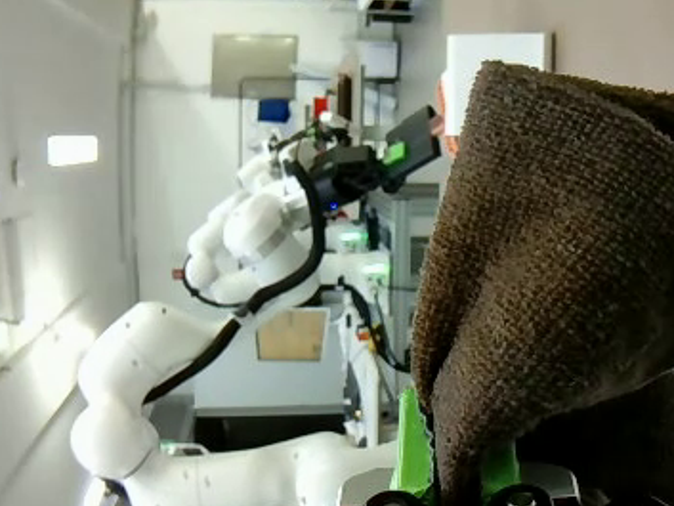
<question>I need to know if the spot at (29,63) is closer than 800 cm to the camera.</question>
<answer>Yes.</answer>
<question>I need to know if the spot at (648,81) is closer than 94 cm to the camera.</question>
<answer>Yes.</answer>
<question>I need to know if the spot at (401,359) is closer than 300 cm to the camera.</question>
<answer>Yes.</answer>
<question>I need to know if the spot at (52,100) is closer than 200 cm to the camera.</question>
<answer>No.</answer>
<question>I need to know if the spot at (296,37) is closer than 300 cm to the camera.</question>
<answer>No.</answer>
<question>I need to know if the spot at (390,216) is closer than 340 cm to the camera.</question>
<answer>Yes.</answer>
